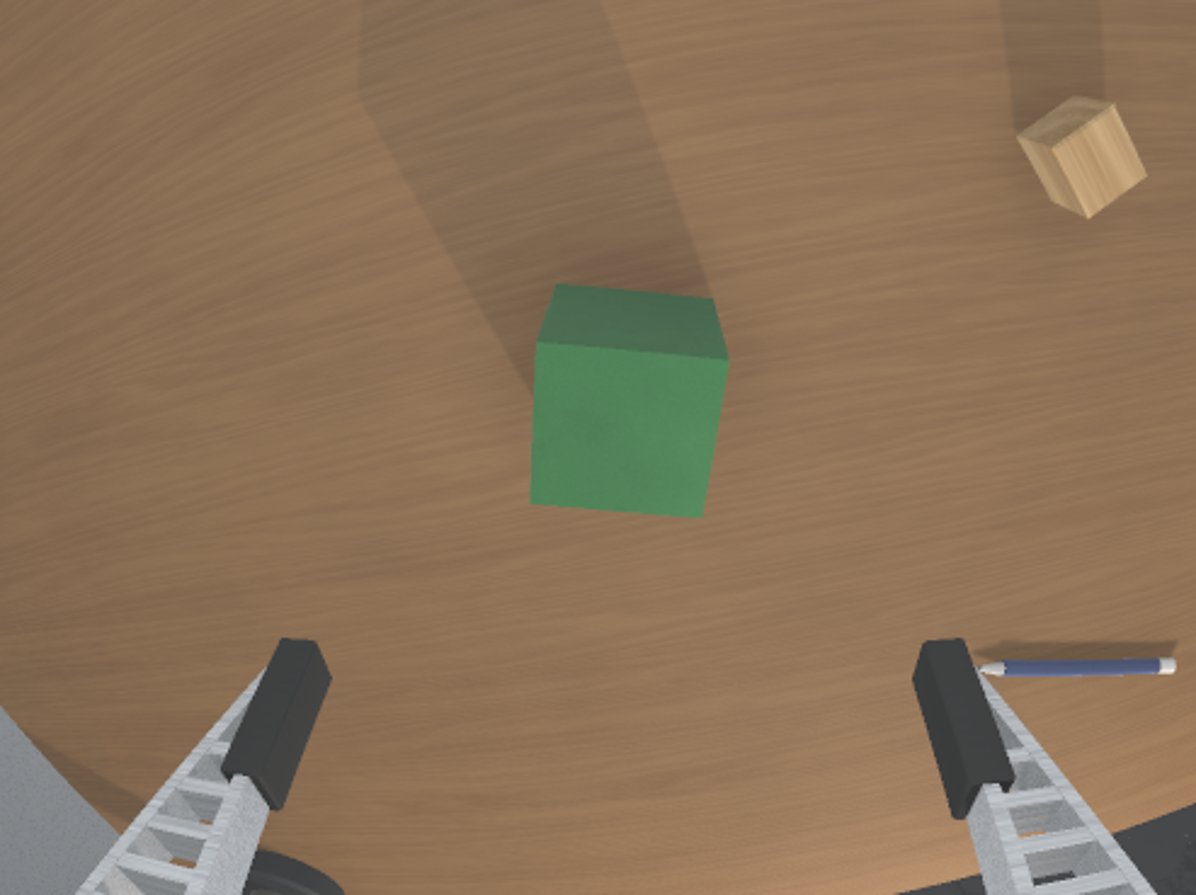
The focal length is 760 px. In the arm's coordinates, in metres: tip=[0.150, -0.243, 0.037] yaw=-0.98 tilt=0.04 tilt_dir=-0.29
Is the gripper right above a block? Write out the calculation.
Block: pixel (627, 401)
Spot straight below the gripper: (622, 413)
Gap right in the picture ~ 0.001 m
Gap up in the picture ~ 0.004 m
Picture right, in the arm's axes = (cos(yaw), sin(yaw)) = (cos(-0.98), sin(-0.98)) = (0.557, -0.830)
Picture up, in the arm's axes = (-sin(yaw), cos(yaw)) = (0.830, 0.557)
Move = gap right * picture right + gap up * picture up = 0.001 * (0.557, -0.830) + 0.004 * (0.830, 0.557) = (0.004, 0.001) m
New position = tip + move = (0.150, -0.243) + (0.004, 0.001) = (0.154, -0.242) m
Distance to move = sqrt(0.004**2 + 0.001**2) = 0.004 m
Lined up (within 0.02 m)? 0.004 < 0.02, so yes
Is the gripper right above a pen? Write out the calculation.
Pen: pixel (1080, 668)
Spot straight below the gripper: (622, 413)
Gap right in the picture ~ 0.215 m
Gap up in the picture ~ -0.165 m
Picture right, in the arm's axes = (cos(yaw), sin(yaw)) = (cos(-0.98), sin(-0.98)) = (0.557, -0.830)
Picture up, in the arm's axes = (-sin(yaw), cos(yaw)) = (0.830, 0.557)
Move = gap right * picture right + gap up * picture up = 0.215 * (0.557, -0.830) + (-0.165) * (0.830, 0.557) = (-0.017, -0.270) m
New position = tip + move = (0.150, -0.243) + (-0.017, -0.270) = (0.133, -0.513) m
Distance to move = sqrt((-0.017)**2 + (-0.270)**2) = 0.271 m
Lined up (within 0.02 m)? 0.271 >= 0.02, so no
